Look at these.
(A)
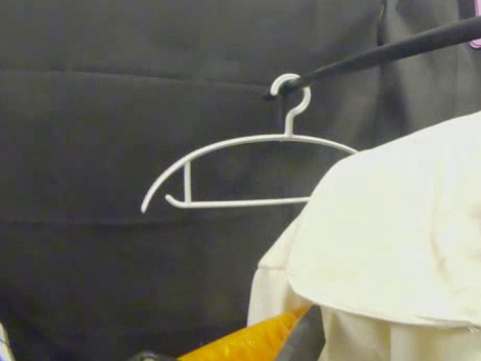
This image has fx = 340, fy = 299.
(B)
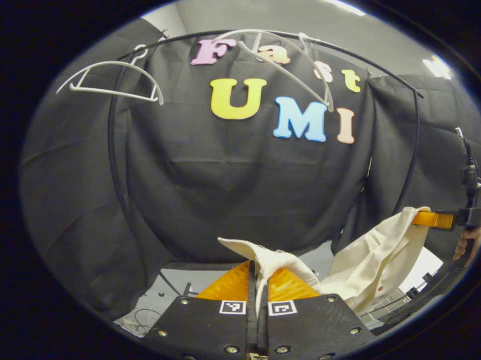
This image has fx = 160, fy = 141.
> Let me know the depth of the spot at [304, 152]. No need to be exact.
906 mm
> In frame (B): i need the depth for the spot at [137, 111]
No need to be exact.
727 mm
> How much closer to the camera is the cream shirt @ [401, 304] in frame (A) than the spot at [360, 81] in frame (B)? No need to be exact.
578 mm
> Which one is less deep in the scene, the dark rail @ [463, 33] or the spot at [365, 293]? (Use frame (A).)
the spot at [365, 293]
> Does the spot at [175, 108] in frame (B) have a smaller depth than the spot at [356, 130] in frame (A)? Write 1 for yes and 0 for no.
1
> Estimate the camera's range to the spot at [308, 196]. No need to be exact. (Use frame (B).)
997 mm
